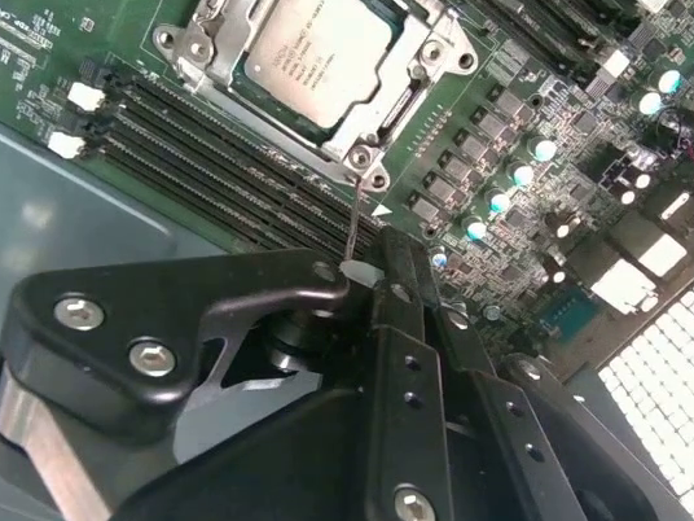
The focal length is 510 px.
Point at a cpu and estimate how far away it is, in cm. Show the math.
Location: (306, 48)
Edges: (270, 16), (375, 89)
Size in the image = sqrt((375 - 270)**2 + (89 - 16)**2) = 128 px
True size ~ 4.5 cm
Distance = focal length * true size / size in the image = 510 * 4.5 / 128 = 17.9 cm
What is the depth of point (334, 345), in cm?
11.5
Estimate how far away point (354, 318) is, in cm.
11.5
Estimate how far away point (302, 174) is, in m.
0.213
